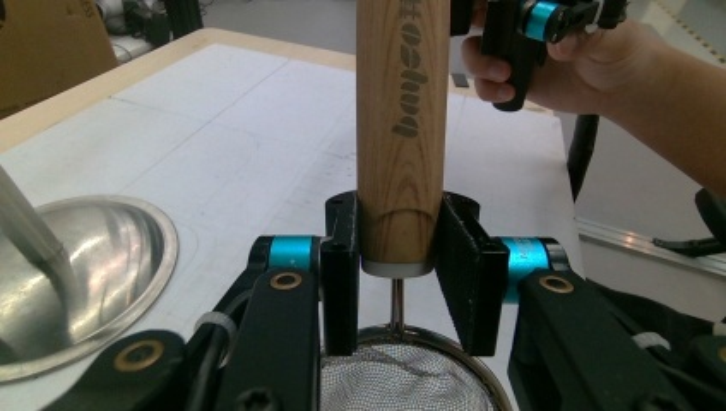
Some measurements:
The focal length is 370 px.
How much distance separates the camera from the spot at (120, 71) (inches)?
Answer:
About 18.9 inches.
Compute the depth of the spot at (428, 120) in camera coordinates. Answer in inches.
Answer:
About 3.2 inches.
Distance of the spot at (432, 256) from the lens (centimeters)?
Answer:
About 9.0 centimeters.
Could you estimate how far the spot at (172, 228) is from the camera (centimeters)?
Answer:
About 28.3 centimeters.
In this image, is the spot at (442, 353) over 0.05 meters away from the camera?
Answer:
Yep.
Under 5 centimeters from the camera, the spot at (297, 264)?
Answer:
Nope.
